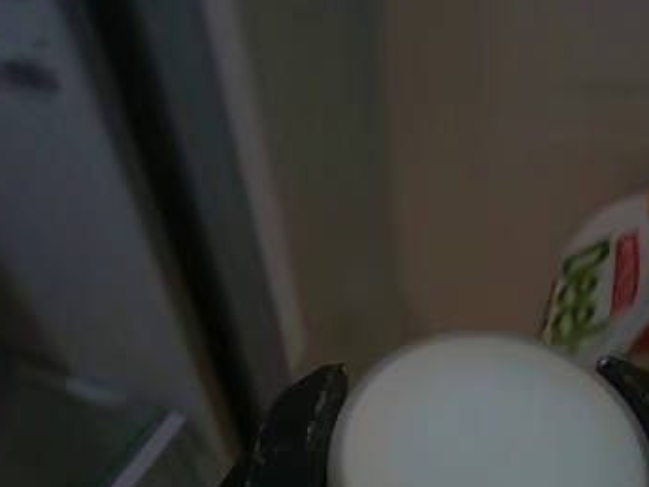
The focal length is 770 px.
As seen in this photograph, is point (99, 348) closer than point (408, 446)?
No

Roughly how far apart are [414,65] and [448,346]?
17.2cm

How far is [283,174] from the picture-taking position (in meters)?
0.27

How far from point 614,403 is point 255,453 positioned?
4.0cm

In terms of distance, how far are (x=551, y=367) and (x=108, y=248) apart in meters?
0.32

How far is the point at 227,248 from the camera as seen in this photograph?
1.090ft

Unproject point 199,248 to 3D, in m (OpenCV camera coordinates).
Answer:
(-0.054, 0.003, 0.348)

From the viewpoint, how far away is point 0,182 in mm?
383

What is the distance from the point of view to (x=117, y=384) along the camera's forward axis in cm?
45.3

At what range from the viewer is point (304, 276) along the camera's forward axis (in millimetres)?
295

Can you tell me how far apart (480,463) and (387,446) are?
0.033 feet

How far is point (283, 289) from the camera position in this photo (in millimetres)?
307

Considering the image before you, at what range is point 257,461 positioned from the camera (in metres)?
0.08

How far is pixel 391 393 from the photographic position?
0.09 metres

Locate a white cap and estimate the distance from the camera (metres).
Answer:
(491,484), 0.076 metres

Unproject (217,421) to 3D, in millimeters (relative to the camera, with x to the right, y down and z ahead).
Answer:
(-58, 98, 429)

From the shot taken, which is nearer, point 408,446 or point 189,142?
point 408,446

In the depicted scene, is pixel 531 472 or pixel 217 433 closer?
pixel 531 472
